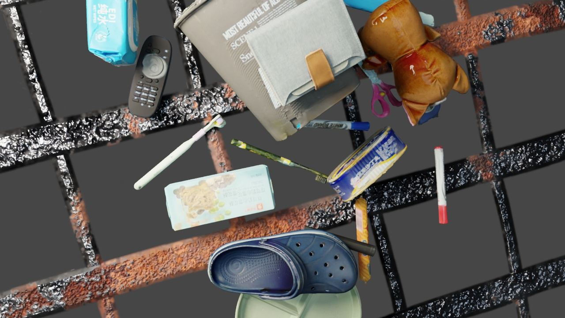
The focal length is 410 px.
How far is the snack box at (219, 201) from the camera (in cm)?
68.5
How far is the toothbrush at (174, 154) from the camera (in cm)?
68.7
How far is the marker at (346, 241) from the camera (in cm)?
72.1
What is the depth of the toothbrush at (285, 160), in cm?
71.6
